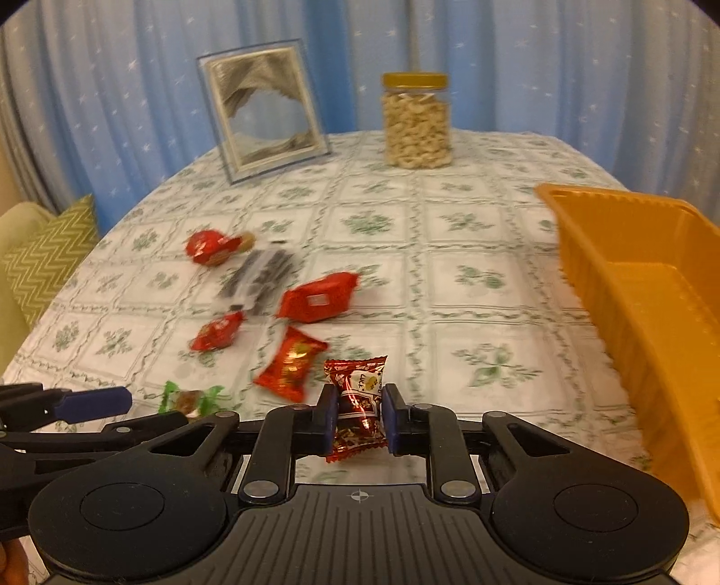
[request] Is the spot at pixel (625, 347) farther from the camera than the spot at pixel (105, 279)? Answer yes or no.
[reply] No
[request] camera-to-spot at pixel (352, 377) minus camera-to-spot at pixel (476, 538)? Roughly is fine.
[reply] 4 inches
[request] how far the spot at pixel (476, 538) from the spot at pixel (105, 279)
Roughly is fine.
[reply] 17 inches
